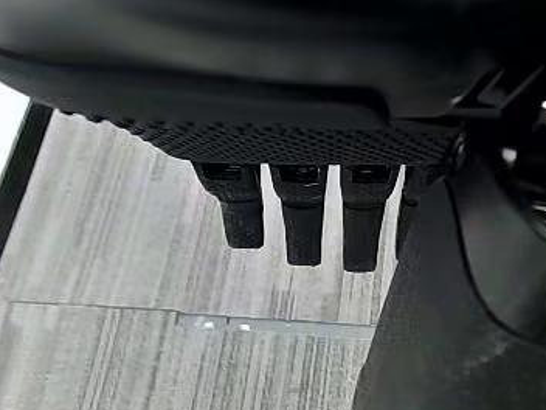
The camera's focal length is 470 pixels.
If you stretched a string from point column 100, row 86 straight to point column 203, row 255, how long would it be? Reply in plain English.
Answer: Approximately 27.1 inches.
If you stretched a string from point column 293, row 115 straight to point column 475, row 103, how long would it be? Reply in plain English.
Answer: Approximately 1.1 inches.
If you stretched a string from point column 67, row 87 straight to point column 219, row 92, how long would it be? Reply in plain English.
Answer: Approximately 0.8 inches.
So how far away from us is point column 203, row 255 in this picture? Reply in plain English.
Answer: Close to 29.5 inches.
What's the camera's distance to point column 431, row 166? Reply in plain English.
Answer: I'd say 3.5 inches.
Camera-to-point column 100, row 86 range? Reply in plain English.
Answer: The camera is 2.8 inches from point column 100, row 86.
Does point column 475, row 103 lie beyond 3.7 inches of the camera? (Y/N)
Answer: N.
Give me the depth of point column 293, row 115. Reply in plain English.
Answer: Maybe 2.9 inches.
